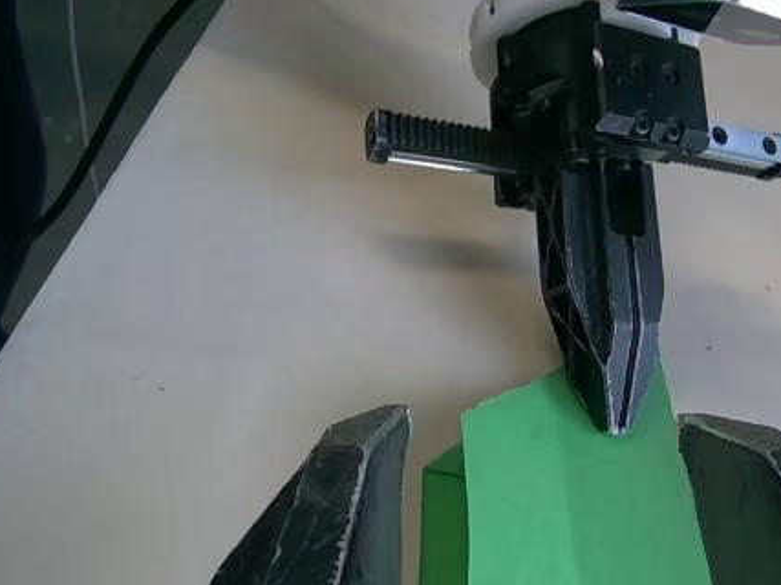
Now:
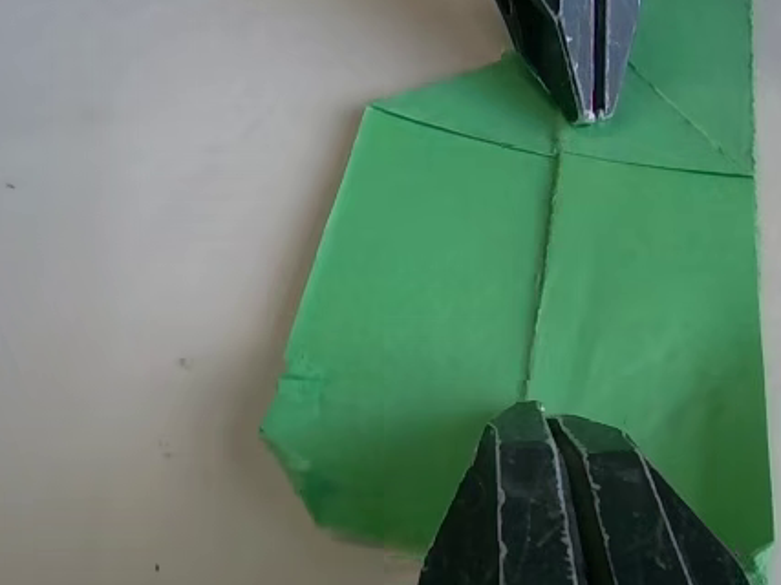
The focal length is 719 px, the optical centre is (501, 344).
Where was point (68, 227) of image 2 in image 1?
[230, 421]
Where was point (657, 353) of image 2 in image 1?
out of view
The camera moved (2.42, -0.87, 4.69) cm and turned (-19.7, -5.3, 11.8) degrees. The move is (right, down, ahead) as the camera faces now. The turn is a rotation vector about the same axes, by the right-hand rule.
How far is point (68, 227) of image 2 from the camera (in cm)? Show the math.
In image 1: (230, 421)
Lens distortion: small
Without the rotation = (230, 421) rotated by (19.7, 5.3, -11.8) degrees = (297, 220)
Disparity in x = 297 − 68 = 229 px
Pixels from centre = 297 − 501 = -204 px
Depth = (focal length × move right − pixels from centre × move ahead) / disparity = (719 × 2.42 − (-204) × 4.69) / 229 = (1739.98 − (-956.76)) / 229 = 2696.74 / 229 = 11.8 cm
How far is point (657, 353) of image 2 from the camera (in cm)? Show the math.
In image 1: out of view, so can't triangulate
Depth by eye ≈ 10.8 cm
